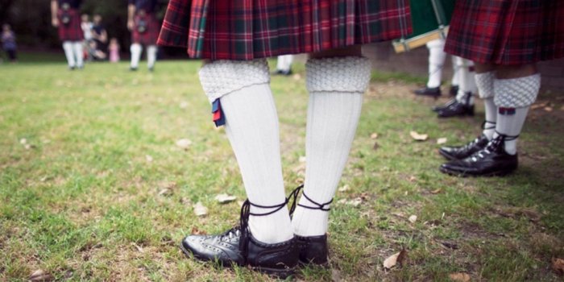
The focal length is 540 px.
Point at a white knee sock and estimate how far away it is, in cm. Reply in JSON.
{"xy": [253, 138], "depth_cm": 117.2}
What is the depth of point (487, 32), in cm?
162.2
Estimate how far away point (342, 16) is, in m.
1.113
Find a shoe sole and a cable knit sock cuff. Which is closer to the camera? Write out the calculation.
Shoe sole: pixel (255, 268), depth: about 129.7 cm
Cable knit sock cuff: pixel (232, 76), depth: about 114.5 cm
Compare the depths: 114.5 < 129.7
Answer: cable knit sock cuff
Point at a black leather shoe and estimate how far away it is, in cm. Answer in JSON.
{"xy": [245, 248], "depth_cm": 130.2}
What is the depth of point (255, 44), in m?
1.136
